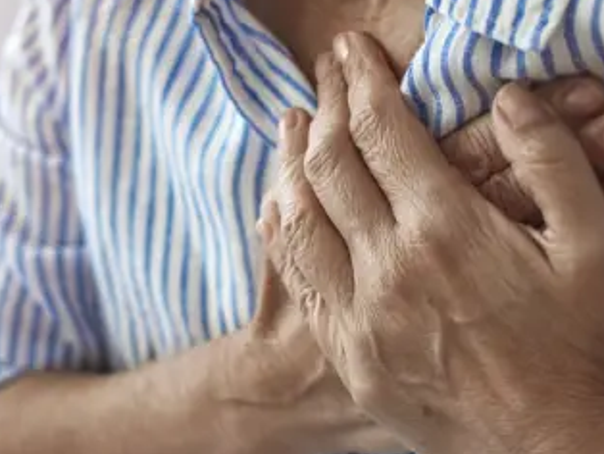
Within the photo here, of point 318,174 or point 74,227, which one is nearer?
point 318,174

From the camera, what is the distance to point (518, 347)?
2.10ft

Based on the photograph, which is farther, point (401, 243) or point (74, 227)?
point (74, 227)

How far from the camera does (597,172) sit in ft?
2.08

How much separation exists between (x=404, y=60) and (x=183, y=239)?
0.61 ft

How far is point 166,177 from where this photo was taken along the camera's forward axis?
0.81 meters

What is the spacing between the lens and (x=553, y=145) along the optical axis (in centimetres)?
62

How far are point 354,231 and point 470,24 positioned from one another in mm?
114

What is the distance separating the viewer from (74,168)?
85cm

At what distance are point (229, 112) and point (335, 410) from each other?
0.18 m

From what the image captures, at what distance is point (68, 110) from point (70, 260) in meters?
0.10

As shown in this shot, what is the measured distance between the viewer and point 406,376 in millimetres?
668

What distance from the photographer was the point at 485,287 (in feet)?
2.11

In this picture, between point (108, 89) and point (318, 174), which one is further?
point (108, 89)

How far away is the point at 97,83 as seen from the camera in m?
0.82

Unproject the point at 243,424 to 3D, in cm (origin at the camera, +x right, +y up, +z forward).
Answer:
(-3, -11, 78)

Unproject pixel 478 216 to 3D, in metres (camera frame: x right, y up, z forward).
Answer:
(0.08, 0.00, 0.64)

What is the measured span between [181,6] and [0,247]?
207 mm

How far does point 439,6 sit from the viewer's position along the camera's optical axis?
2.18ft

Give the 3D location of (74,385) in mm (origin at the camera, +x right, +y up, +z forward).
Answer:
(-150, -104, 874)

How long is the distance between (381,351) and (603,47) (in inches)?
7.0
